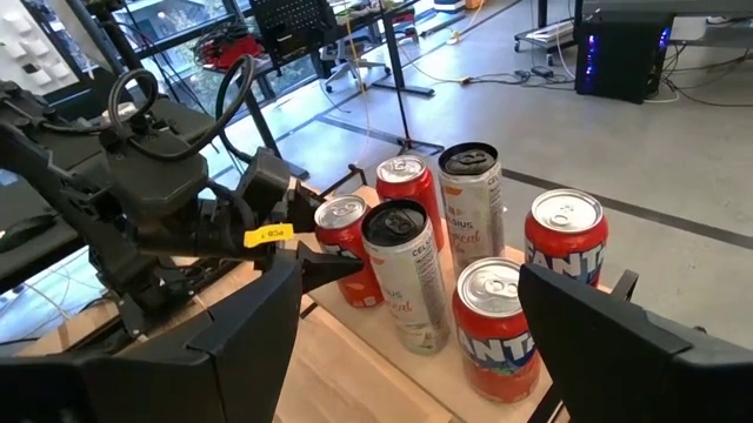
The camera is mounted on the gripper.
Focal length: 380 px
**In a horizontally flipped copy of this image, which side of the white can located at (398,234) would the red can located at (566,221) be on, right or left?**
Left

**Slicing the image top to bottom at a point between the white can located at (398,234) and the red can located at (566,221), would the white can located at (398,234) be in the right or left half?**
Left

